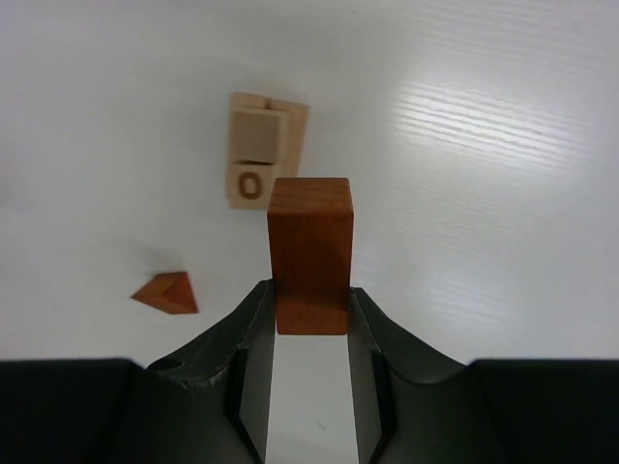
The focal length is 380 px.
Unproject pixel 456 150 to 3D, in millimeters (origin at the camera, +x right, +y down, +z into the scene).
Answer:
(96, -59, 261)

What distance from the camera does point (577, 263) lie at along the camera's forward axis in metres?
0.28

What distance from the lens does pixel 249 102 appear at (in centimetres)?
25.7

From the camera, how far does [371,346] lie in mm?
84

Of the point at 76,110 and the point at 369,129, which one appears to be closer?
the point at 369,129

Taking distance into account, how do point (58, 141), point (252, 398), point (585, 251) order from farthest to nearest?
point (58, 141)
point (585, 251)
point (252, 398)

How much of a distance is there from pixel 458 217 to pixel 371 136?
0.285ft

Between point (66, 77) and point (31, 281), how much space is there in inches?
7.72

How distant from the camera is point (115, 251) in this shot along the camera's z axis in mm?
330

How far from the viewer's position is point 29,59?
27.8 cm

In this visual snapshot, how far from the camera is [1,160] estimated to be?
31.2cm

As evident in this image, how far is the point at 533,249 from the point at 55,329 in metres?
0.44

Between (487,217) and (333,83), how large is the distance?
0.14 m

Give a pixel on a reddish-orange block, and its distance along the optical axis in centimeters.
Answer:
(309, 253), 13.5 centimeters

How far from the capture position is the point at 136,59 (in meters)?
0.27

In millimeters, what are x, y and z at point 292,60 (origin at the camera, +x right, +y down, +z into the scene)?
(-16, -118, 254)

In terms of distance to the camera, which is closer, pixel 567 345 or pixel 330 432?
pixel 567 345

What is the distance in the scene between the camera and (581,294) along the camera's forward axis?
28.5cm
